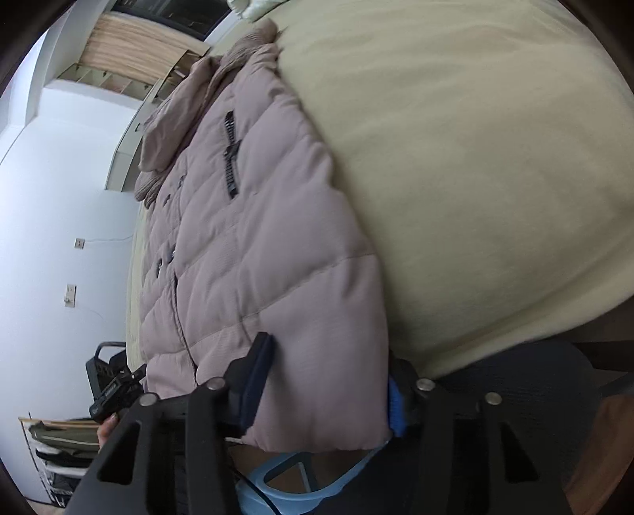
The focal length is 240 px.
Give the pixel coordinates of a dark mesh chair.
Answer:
(535, 396)

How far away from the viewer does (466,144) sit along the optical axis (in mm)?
80

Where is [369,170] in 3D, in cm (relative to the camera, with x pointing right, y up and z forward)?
(2.5, 5.0, 10.9)

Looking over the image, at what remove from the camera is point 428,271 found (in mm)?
89

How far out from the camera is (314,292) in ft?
0.33

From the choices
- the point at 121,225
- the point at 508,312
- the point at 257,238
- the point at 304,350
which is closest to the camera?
the point at 508,312

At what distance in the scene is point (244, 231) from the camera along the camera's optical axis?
0.450 ft

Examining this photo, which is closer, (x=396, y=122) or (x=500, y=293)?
(x=500, y=293)

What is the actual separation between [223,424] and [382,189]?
0.11 m

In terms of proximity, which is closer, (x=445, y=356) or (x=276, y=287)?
(x=445, y=356)

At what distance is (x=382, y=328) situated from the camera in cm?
8.6

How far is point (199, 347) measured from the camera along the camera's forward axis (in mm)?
168

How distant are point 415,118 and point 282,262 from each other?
9.8 cm

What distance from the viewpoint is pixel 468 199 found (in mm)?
80

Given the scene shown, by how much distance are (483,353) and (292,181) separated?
12.0 centimetres

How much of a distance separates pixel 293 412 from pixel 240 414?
42 millimetres

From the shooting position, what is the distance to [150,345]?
10.52 inches

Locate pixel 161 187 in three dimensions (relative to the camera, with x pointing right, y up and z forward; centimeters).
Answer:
(-32.3, 17.5, 40.3)
